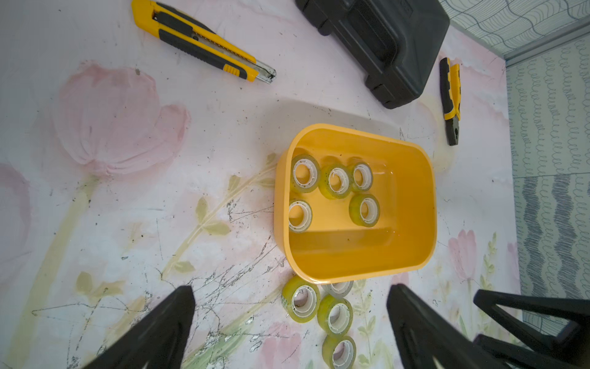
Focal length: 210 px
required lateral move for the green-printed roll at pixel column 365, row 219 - Right.
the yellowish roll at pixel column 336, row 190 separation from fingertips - 0.22 m.
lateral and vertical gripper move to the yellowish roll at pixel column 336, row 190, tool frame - Right by 0.07 m, then down by 0.06 m.
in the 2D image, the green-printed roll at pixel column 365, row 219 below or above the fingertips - Above.
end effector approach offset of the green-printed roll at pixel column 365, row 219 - 0.19 m.
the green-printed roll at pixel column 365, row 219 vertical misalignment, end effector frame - Down by 0.10 m.
